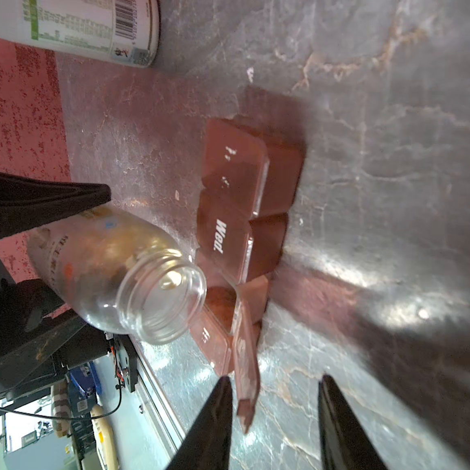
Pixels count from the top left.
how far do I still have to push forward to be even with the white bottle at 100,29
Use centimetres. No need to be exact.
13 cm.
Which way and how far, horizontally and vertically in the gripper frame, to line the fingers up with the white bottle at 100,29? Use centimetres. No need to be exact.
Left 10 cm; up 12 cm.
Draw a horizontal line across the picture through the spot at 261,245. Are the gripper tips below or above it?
Below.
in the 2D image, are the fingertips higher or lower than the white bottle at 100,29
Lower.
